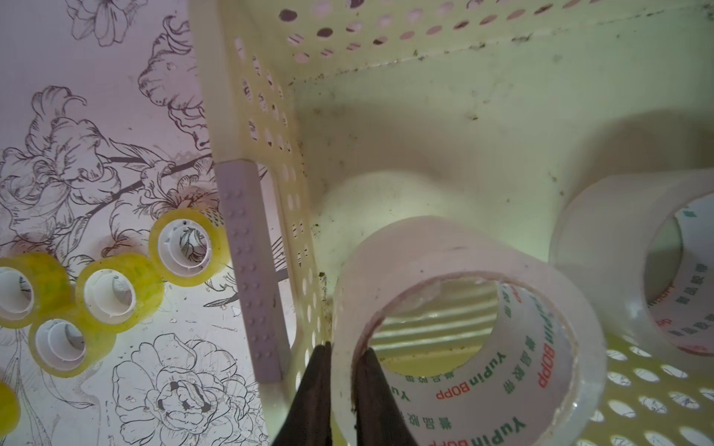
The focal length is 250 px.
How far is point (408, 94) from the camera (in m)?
0.159
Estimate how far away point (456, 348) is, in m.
0.175
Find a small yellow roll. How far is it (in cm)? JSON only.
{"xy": [189, 256], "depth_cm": 17.8}
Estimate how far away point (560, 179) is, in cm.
16.1
